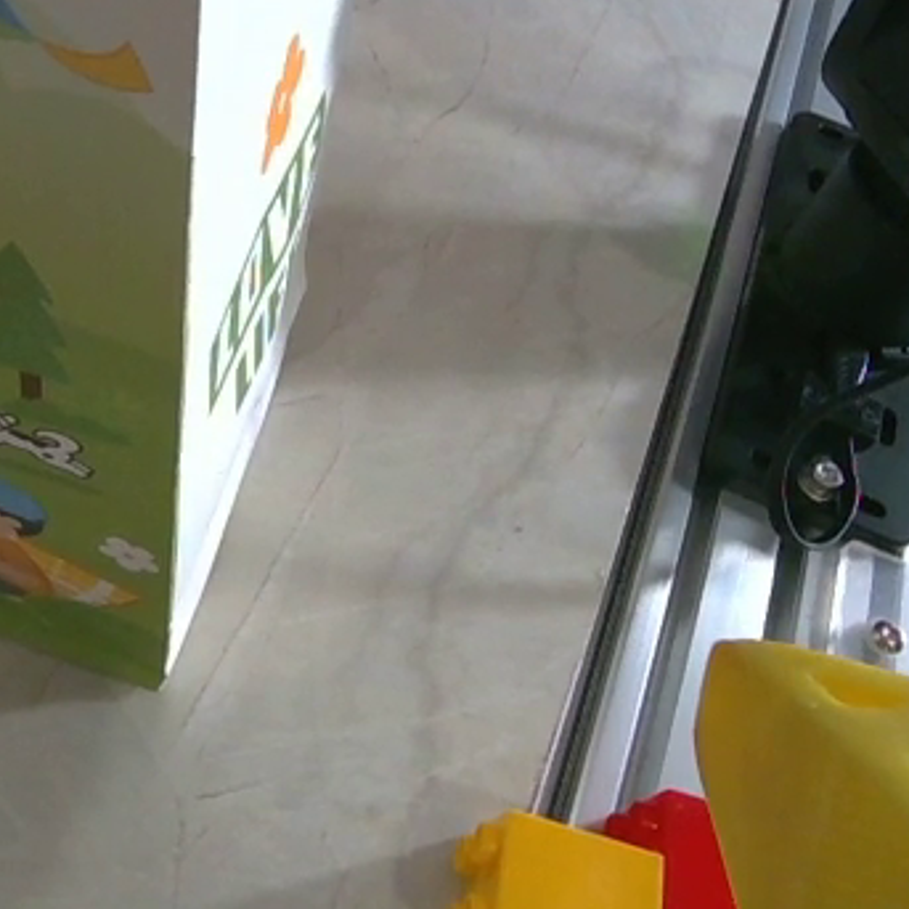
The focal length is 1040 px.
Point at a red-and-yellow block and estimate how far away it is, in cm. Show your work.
Pixel: (544, 881)
Edge pixels: (462, 875), (661, 875)
Size in pixels = 661 - 462 = 199 px
Actual size ~ 4.7 cm
Depth = focal length * actual size / size in pixels = 1040 * 4.7 / 199 = 24.6 cm
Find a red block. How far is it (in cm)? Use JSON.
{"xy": [666, 822], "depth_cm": 25.0}
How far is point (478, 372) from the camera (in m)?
0.358
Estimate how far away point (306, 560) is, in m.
0.309
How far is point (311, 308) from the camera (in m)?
0.363
